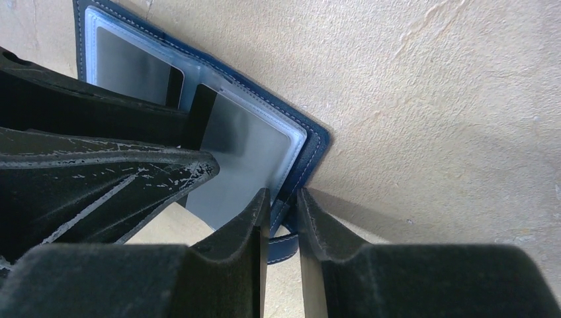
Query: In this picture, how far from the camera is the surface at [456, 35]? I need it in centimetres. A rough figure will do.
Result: About 10 cm from the camera.
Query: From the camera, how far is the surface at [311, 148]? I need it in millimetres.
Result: 137 mm, roughly.
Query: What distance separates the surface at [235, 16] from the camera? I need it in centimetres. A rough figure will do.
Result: 13 cm or so.
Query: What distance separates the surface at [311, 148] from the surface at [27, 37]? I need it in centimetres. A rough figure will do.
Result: The distance is about 24 cm.
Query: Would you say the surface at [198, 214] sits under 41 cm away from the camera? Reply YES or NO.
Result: YES
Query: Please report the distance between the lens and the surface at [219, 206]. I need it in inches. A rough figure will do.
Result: It's roughly 7 in from the lens.
